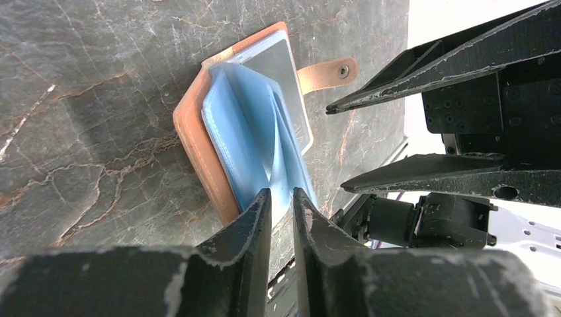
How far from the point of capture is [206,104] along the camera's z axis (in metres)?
0.111

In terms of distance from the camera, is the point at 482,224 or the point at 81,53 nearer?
the point at 81,53

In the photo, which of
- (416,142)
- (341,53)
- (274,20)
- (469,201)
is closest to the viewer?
(274,20)

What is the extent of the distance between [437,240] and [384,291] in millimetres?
359

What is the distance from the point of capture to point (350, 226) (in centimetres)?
36.7

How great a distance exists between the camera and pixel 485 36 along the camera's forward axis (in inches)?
5.09

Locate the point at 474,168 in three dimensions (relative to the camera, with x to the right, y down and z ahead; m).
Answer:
(0.098, 0.005, 0.147)

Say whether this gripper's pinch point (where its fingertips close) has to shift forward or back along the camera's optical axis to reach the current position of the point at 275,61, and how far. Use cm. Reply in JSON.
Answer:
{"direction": "forward", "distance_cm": 5.1}

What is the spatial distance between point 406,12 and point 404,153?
289 mm

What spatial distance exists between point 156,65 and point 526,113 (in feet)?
0.618

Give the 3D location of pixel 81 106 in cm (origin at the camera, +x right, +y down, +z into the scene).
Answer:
(-8.1, -2.1, 11.2)

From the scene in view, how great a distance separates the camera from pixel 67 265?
3.2 cm

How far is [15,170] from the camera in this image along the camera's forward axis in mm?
98

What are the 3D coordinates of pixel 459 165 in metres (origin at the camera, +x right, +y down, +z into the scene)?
(0.096, 0.003, 0.156)

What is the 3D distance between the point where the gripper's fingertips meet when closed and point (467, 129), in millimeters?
125

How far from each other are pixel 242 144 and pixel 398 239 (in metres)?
0.321

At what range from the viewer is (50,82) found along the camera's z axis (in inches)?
4.06

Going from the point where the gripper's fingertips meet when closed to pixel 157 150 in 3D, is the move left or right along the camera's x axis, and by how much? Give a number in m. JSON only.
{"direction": "left", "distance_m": 0.061}

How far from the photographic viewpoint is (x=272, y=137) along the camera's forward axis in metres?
0.137

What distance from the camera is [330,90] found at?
0.968 ft

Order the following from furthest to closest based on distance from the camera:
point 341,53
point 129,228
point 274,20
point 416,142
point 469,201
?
1. point 416,142
2. point 469,201
3. point 341,53
4. point 274,20
5. point 129,228

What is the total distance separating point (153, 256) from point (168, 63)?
0.427 ft

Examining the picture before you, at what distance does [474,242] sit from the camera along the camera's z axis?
0.315 m

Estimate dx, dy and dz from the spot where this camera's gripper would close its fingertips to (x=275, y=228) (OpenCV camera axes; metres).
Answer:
(-0.006, 0.038, 0.088)

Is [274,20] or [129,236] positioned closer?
[129,236]

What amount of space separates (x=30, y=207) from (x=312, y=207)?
4.09 inches

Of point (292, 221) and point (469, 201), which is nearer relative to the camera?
point (292, 221)
